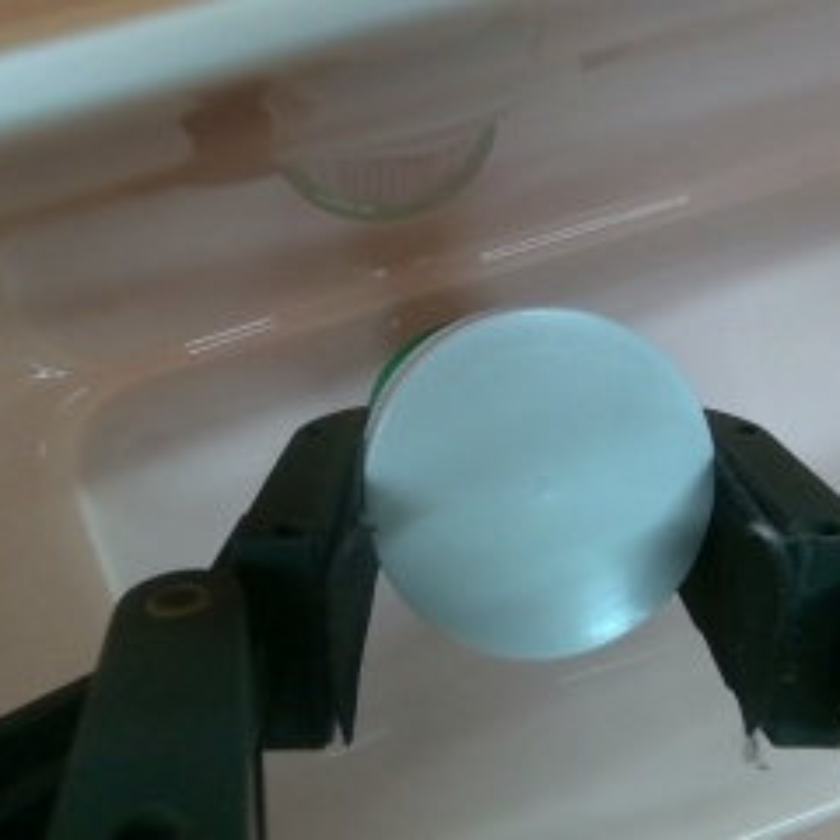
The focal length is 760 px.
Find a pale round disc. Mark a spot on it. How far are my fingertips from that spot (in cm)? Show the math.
Where the fingertips would meet: at (516, 470), depth ≈ 11.4 cm
Pale round disc: at (537, 446), depth ≈ 8.5 cm
Ahead = object depth - fingertip depth = 8.5 - 11.4 = -2.9 cm
Right of the fingertips ≈ 0.0 cm
Down from the fingertips ≈ -0.5 cm
Straight-line distance = √(ahead² + right² + down²) = √((-2.9)² + 0.0² + (-0.5)²) = 2.9 cm
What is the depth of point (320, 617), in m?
0.07
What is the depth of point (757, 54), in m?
0.15
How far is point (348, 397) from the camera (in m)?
0.16
